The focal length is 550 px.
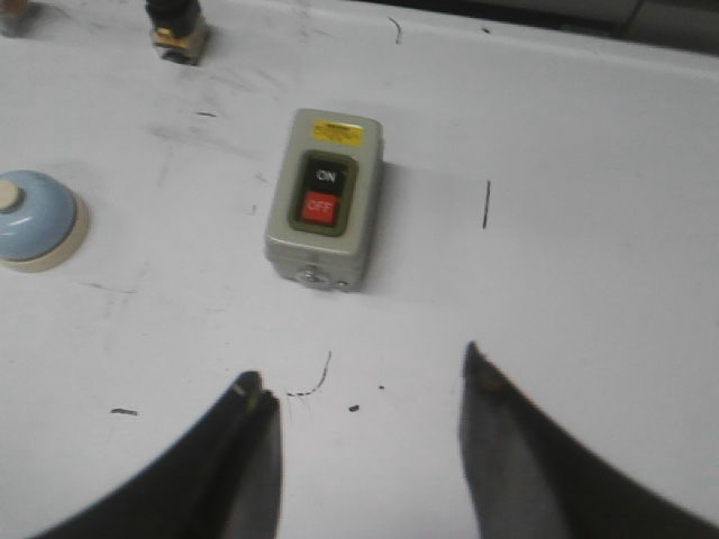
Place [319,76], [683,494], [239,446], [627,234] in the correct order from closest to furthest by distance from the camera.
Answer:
1. [239,446]
2. [683,494]
3. [627,234]
4. [319,76]

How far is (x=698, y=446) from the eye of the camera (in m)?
0.315

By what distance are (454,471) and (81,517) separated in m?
0.270

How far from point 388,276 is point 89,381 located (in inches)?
7.36

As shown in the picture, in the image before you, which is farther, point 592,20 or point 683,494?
point 592,20

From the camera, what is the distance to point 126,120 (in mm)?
398

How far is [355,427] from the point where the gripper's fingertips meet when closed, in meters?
0.209

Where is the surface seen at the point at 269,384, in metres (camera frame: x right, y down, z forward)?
(-0.051, 0.075, 0.324)

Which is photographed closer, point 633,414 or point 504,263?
point 633,414

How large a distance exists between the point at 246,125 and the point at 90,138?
4.27 inches

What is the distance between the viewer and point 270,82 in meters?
0.415

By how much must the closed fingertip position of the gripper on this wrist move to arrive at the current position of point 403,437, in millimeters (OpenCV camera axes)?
(24, 70, 197)

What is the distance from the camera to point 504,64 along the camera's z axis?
0.428 meters

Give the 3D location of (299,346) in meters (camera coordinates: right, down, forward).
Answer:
(-0.034, 0.054, 0.334)

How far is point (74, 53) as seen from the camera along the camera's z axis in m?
0.422

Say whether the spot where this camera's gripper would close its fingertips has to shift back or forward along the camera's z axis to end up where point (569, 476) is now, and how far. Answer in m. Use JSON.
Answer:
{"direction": "back", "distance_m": 0.044}

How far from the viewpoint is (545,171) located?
389mm

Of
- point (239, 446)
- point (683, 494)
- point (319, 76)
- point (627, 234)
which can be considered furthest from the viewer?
point (319, 76)

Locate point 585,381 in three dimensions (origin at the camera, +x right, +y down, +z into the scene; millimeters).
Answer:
(135, 74, 329)

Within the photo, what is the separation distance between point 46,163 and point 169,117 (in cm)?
8.7

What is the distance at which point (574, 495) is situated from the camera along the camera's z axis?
68mm

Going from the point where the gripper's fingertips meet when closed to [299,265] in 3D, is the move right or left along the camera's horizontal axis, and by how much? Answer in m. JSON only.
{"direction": "left", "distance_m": 0.036}

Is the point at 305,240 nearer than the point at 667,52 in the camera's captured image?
Yes

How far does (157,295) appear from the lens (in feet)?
1.131

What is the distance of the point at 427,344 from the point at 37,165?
0.289 metres

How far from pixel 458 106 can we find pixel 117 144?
9.69 inches

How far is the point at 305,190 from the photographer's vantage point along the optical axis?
0.316 metres
